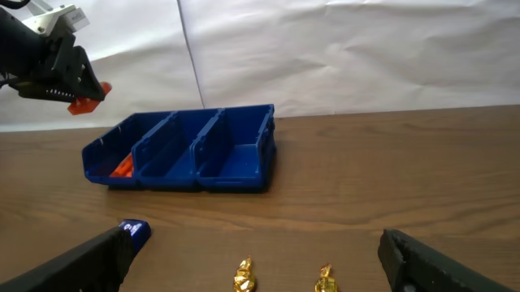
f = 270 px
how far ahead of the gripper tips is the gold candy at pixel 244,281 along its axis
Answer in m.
0.097
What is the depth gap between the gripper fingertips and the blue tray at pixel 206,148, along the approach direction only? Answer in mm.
290
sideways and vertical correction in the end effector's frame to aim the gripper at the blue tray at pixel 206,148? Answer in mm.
left by 86 / down by 123
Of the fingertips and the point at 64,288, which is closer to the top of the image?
the fingertips
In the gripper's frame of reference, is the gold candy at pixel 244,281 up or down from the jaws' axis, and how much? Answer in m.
down by 0.169
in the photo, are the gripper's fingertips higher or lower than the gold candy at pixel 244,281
higher
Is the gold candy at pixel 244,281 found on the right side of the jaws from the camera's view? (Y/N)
N
